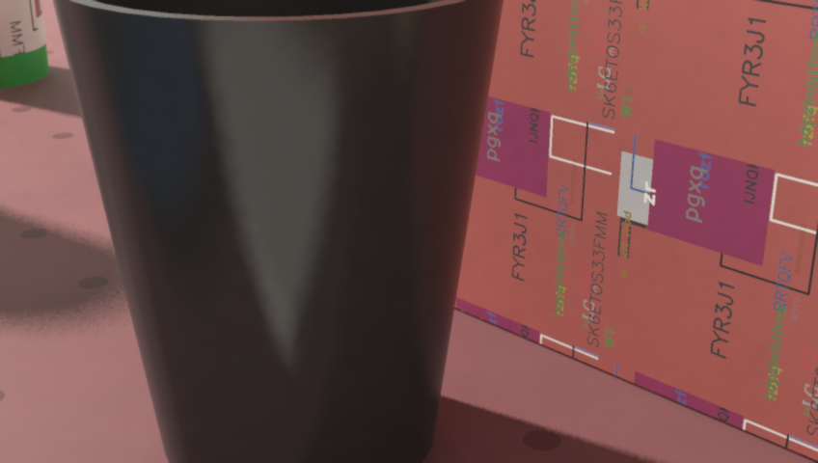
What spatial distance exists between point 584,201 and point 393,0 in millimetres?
69

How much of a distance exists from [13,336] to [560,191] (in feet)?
0.507

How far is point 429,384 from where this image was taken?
253 mm

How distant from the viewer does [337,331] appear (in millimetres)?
227

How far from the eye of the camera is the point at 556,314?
0.309 m

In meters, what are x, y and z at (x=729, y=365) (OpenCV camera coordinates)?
(0.075, 0.031, 0.274)

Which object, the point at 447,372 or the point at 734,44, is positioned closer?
the point at 734,44

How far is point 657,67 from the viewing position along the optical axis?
0.266m

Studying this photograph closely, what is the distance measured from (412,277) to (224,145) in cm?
4.8

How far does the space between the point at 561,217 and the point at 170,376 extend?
111 millimetres

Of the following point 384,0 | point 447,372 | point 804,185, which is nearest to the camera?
point 804,185

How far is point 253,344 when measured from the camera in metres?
0.227

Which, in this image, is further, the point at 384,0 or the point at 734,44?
the point at 384,0

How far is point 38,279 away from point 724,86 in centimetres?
21.3

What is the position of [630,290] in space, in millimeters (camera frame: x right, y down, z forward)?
(55, 15, 289)

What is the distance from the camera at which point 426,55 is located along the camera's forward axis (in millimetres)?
208

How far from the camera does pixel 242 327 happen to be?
0.225 meters

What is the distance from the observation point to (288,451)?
240mm

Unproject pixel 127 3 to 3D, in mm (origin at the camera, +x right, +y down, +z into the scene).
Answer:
(-62, -50, 257)

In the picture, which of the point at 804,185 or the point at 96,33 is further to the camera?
the point at 804,185

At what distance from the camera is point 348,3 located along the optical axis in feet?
0.910

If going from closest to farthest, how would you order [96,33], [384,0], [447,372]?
[96,33]
[384,0]
[447,372]

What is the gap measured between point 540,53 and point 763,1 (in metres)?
0.062
